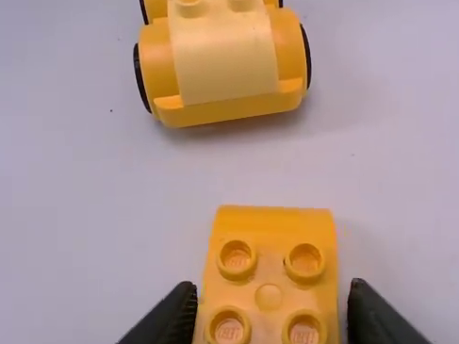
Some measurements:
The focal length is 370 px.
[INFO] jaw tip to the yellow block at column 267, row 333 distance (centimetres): 1.6
